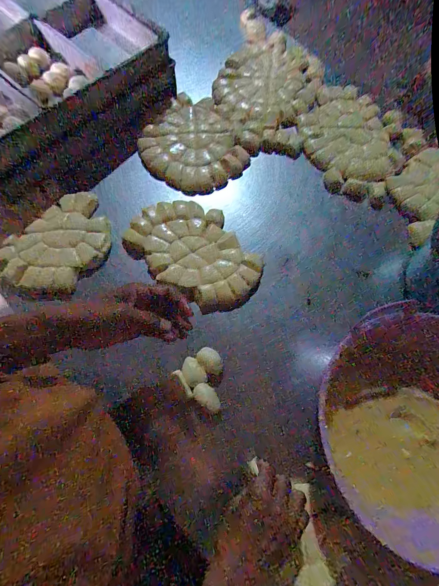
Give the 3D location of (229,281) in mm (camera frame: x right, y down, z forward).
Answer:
(17, -21, 497)

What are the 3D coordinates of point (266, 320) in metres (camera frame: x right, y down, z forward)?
(0.082, 0.048, 0.493)

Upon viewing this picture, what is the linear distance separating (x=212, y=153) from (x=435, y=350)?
1.737 ft

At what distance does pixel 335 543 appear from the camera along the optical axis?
383 mm

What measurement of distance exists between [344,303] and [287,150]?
1.133ft

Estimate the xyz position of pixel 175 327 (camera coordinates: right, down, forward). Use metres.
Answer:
(-0.073, 0.058, 0.470)

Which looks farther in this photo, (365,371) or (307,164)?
(307,164)

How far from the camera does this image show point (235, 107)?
0.604 meters

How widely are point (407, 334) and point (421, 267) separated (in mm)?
129

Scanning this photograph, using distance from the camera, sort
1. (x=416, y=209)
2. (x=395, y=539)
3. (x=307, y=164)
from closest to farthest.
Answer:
1. (x=395, y=539)
2. (x=416, y=209)
3. (x=307, y=164)

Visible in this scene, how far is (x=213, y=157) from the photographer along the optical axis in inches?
22.54

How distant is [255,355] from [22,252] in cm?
44.3

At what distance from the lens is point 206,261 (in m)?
0.506

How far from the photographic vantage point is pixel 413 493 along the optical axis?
408mm

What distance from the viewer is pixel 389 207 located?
1.839ft

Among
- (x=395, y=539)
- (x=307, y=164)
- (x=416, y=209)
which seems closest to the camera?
(x=395, y=539)

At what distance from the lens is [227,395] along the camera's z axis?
442 millimetres

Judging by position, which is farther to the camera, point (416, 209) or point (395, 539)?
point (416, 209)

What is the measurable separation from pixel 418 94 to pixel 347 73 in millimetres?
158

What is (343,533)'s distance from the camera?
385 millimetres

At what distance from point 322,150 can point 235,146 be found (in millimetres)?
188

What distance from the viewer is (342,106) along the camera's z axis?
2.036ft

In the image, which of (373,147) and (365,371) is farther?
(373,147)
